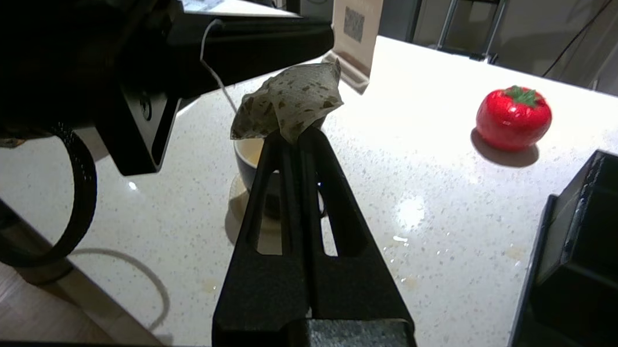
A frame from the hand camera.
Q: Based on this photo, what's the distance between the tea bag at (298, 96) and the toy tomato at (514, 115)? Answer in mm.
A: About 417 mm
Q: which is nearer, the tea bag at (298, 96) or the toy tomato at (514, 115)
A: The tea bag
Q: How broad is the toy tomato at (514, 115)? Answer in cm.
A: About 7.8 cm
